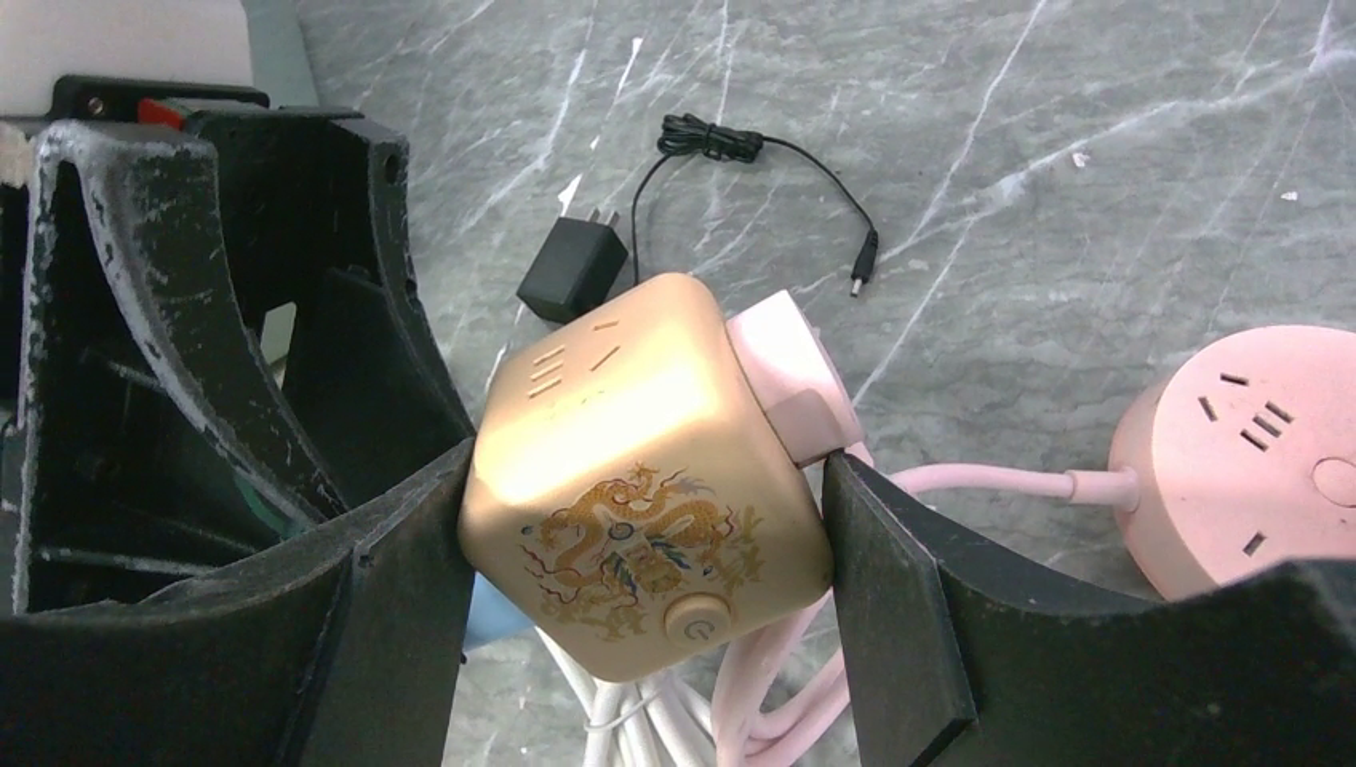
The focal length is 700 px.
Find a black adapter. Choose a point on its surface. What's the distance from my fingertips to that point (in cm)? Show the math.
Where the fingertips would meet: at (663, 467), depth: about 14.9 cm
Black adapter: at (581, 256), depth: about 34.0 cm
Forward = object depth - fingertip depth = 34.0 - 14.9 = 19.1 cm
Right of the fingertips: about -4.8 cm
Down from the fingertips: about -7.9 cm
Straight-line distance = sqrt(forward^2 + right^2 + down^2) = sqrt(19.1^2 + (-4.8)^2 + (-7.9)^2) = 21.2 cm
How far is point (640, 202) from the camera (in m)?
0.381
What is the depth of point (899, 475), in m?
0.251
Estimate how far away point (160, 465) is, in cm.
13.2
